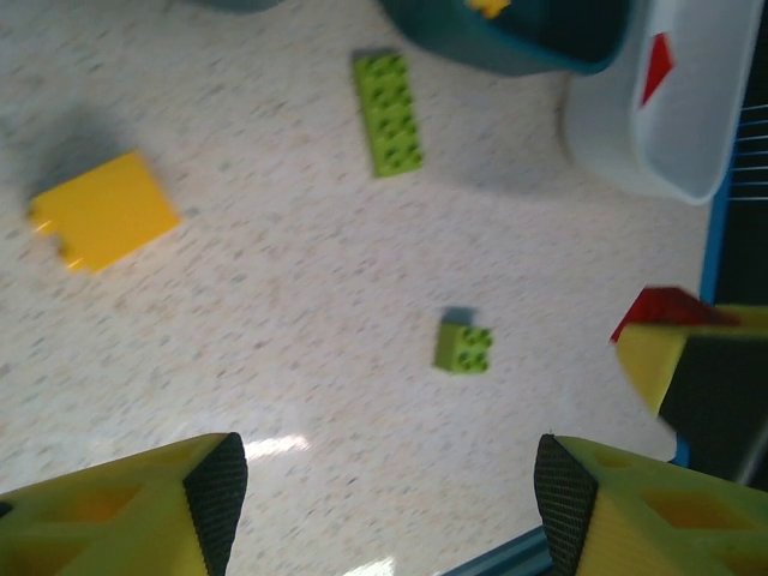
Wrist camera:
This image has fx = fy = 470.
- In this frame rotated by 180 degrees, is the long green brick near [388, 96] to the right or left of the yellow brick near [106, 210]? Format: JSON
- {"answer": "left"}
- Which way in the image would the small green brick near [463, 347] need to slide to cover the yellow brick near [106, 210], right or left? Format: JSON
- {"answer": "left"}
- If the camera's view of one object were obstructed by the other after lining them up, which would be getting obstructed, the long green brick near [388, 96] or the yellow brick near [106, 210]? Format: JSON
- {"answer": "the long green brick"}
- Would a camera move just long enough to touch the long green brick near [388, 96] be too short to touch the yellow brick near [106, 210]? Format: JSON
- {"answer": "no"}
